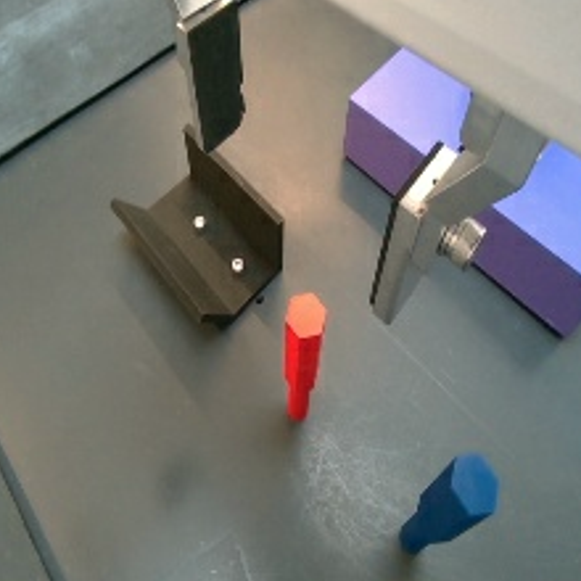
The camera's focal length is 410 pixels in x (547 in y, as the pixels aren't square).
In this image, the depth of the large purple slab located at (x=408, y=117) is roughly 367 millimeters.
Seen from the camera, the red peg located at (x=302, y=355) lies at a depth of 230 millimeters.
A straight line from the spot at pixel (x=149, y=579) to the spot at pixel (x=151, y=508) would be 33 millimeters long.
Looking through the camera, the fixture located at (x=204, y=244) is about 361 millimeters away.
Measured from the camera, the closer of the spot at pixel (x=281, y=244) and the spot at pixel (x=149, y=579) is the spot at pixel (x=149, y=579).
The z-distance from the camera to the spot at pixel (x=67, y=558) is 258 millimeters.
